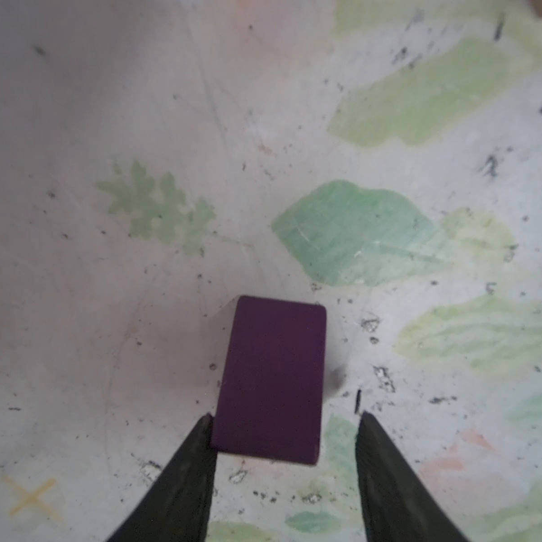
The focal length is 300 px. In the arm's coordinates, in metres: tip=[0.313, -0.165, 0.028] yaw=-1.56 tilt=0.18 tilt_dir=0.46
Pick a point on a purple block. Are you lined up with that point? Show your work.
Purple block: at (270, 380)
Spot straight below the gripper: (289, 394)
Offset right in the picture ≈ -0.004 m
Offset up in the picture ≈ 0.020 m
Picture right, in the arm's axes = (cos(yaw), sin(yaw)) = (cos(-1.56), sin(-1.56)) = (0.011, -1.000)
Picture up, in the arm's axes = (-sin(yaw), cos(yaw)) = (1.000, 0.011)
Move = offset right * picture right + offset up * picture up = -0.004 * (0.011, -1.000) + 0.020 * (1.000, 0.011) = (0.020, 0.004) m
Goal = tip + move = (0.313, -0.165) + (0.020, 0.004) = (0.333, -0.161) m
Length of the move = sqrt(0.020^2 + 0.004^2) = 0.02040 m
Lined up (within 0.02 m)? 0.02040 >= 0.02, so no
